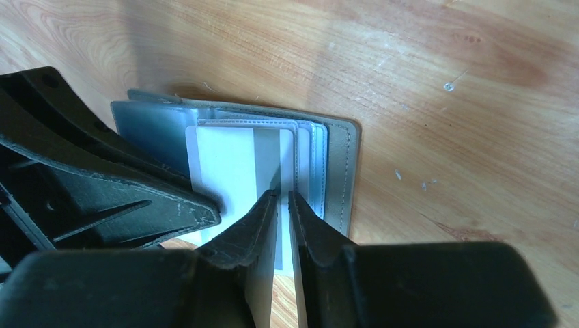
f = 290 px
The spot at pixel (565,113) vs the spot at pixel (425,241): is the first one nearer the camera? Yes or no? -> yes
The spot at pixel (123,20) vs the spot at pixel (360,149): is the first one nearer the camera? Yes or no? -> no
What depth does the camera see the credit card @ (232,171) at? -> 150 millimeters
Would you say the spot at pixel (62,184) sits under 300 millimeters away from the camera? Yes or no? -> yes
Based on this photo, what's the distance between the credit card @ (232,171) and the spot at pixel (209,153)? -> 15 millimeters
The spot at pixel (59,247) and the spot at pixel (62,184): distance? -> 31 millimeters
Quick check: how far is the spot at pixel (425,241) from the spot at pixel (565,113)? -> 68 millimeters
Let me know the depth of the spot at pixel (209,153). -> 149 millimeters
